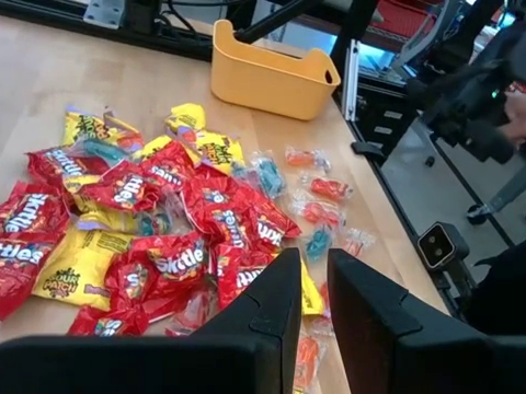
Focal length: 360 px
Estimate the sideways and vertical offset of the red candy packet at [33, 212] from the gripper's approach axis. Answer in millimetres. 225 millimetres left, then 55 millimetres down
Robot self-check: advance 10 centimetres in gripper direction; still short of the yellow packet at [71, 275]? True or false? true
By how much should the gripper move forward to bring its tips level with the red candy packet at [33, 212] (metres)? ~0.177 metres
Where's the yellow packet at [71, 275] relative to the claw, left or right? left
